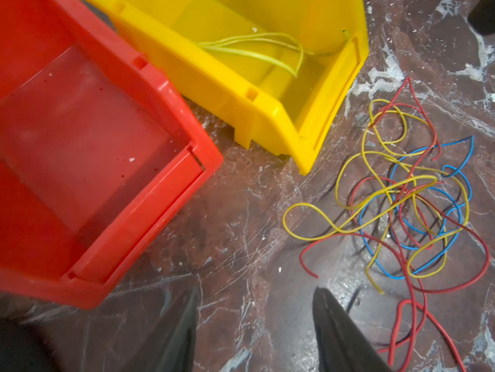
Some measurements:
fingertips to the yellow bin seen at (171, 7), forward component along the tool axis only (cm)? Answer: 18.6cm
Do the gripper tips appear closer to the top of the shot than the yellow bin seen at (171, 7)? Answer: no
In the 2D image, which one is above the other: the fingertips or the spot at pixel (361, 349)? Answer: the fingertips
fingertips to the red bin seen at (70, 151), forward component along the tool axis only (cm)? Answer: 10.9cm
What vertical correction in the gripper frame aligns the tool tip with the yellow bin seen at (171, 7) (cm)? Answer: up 11.5cm
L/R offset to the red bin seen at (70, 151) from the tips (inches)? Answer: left 5.8in
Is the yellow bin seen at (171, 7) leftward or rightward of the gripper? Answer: left
